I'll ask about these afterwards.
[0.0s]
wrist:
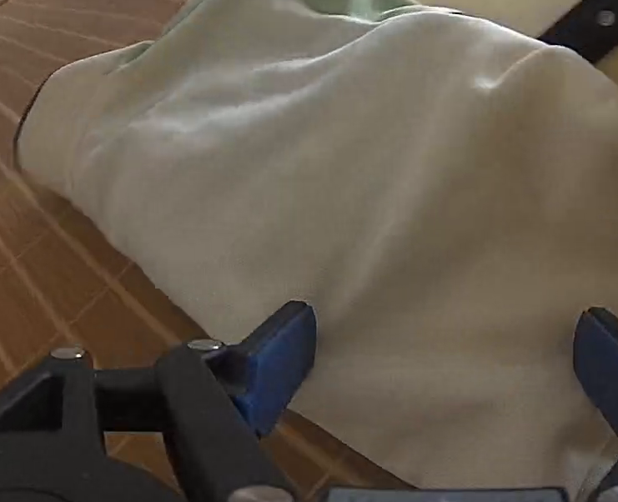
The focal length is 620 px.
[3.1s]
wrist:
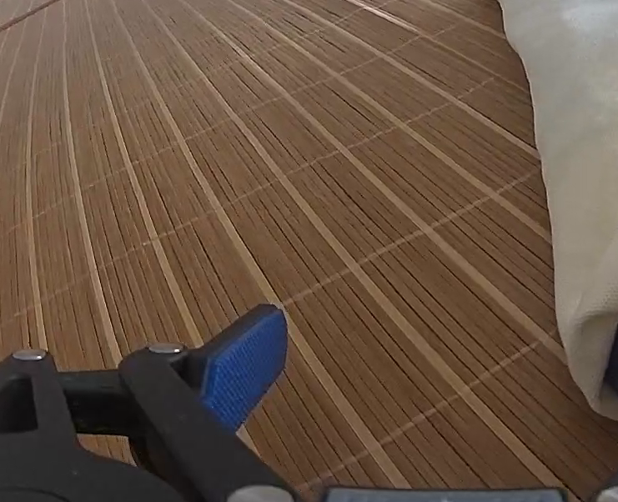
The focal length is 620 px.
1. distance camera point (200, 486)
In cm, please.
7.0 cm
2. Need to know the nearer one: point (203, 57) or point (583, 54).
point (583, 54)
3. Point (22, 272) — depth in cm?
25.8 cm
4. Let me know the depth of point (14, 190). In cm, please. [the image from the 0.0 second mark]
31.5 cm
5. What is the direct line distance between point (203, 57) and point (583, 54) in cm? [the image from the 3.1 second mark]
25.3 cm
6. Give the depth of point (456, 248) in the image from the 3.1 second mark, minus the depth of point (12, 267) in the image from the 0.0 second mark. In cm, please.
-7.6 cm
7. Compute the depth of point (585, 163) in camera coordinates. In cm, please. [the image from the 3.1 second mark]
15.7 cm
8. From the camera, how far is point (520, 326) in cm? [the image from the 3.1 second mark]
16.5 cm
